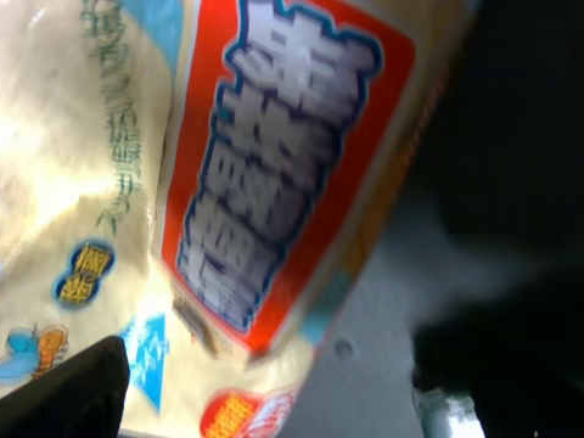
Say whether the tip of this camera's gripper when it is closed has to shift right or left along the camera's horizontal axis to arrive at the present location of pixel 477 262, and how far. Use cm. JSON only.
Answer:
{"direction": "right", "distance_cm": 5.5}

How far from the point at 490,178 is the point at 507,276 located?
3.0cm

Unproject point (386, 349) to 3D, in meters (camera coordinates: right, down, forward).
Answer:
(0.033, 0.046, 0.138)

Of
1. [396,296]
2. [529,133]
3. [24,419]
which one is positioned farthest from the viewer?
[396,296]

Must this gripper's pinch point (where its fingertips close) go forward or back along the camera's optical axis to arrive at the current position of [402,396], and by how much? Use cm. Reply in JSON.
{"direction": "forward", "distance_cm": 4.4}

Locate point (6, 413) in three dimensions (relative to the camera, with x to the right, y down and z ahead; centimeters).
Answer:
(-4.7, 3.2, 6.4)

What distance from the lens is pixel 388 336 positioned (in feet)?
0.45

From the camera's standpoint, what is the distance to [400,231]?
0.12 m

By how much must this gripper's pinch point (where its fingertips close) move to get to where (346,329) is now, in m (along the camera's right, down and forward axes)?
(0.019, 0.005, 0.044)

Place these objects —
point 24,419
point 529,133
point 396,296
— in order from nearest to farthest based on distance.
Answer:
point 24,419 < point 529,133 < point 396,296

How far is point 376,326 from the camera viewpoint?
137 mm

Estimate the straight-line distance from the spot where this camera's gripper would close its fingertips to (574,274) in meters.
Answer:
0.08

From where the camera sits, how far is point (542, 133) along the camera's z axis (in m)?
0.10

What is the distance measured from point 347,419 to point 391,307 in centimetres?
5.0

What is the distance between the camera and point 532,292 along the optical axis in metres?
0.11

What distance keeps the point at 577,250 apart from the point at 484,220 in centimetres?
2.5

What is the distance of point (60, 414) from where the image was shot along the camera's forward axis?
0.07m

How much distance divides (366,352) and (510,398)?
7.1cm

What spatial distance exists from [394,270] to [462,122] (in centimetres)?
4.9

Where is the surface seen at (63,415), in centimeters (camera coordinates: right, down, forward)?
(-4.4, 3.8, 7.6)

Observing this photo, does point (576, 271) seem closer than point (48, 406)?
No

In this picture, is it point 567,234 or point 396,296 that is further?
point 396,296

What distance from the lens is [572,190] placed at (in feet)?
0.34

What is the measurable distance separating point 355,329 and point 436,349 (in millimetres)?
27

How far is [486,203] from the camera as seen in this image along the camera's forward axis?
11.3cm

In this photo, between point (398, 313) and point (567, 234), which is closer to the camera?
point (567, 234)

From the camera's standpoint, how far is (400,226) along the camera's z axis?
12.3 cm
